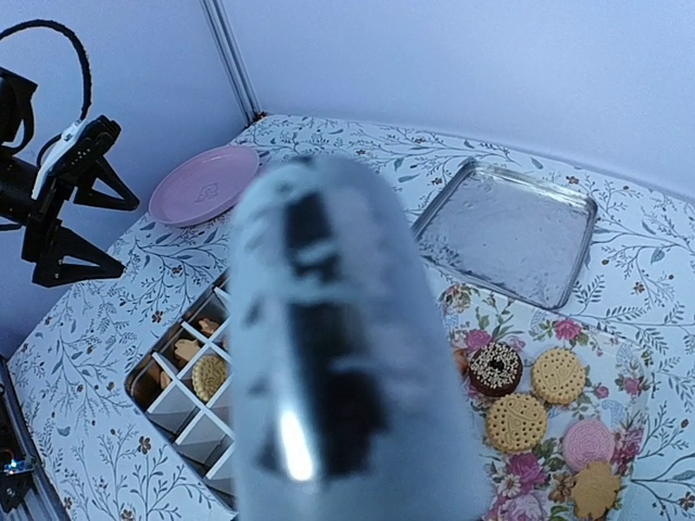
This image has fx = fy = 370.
1. Advance the TCP 10 cm along its approach direction: would it remain short of the pink cookie?
nope
2. Sideways move to line up with the grey metal tray at pixel (507, 230), please. [cm] No need to be exact.
right by 18 cm
3. Side offset from my fingertips to the pink cookie? [cm] No need to be exact.
right by 18 cm
4. How far does the hand have to reach forward to get level with the grey metal tray at pixel (507, 230)? [cm] No need to be exact.
around 30 cm
